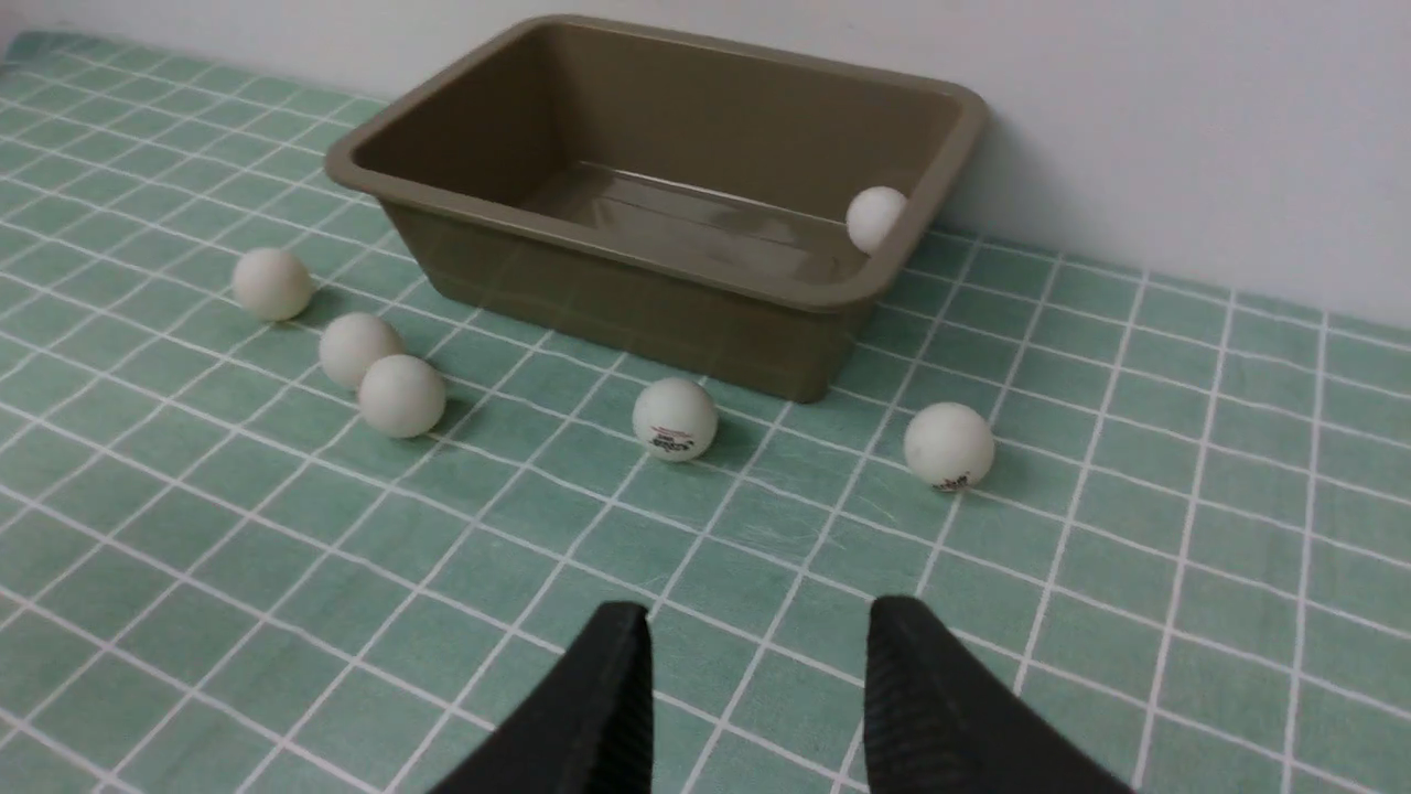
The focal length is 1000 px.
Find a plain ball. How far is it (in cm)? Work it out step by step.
Pixel: (404, 387)
Endpoints: (358, 395), (445, 395)
Apparent size = 445 - 358 = 87 px
Actual size ~ 4.0 cm
Depth = focal length * actual size / apparent size = 1000 * 4.0 / 87 = 46.0 cm
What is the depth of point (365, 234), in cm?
62.8
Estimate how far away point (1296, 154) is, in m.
0.513
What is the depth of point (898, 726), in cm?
10.1
